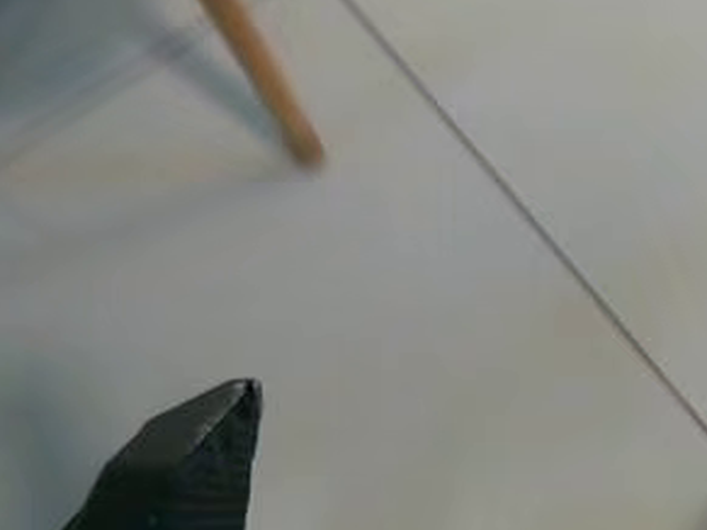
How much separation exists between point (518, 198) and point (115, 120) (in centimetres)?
33.9

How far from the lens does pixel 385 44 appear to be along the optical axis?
2.688ft

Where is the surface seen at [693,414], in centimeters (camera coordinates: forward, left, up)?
(71.0, -25.5, -11.2)

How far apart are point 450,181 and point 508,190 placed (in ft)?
0.15

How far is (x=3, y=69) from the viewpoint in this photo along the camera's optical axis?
87.2cm

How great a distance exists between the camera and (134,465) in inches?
3.51

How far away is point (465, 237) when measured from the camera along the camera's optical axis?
0.76m

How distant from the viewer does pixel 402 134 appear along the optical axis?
79.0cm

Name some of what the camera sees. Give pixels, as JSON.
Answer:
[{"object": "tiled floor", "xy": [671, 154]}]

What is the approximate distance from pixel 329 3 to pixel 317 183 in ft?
0.53

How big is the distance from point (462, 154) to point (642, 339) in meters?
0.20

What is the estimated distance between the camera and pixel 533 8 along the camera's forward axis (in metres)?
0.83

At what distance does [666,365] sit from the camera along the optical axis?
725 millimetres

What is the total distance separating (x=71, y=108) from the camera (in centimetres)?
85.3

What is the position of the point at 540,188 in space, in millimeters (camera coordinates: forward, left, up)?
(777, -151, 61)
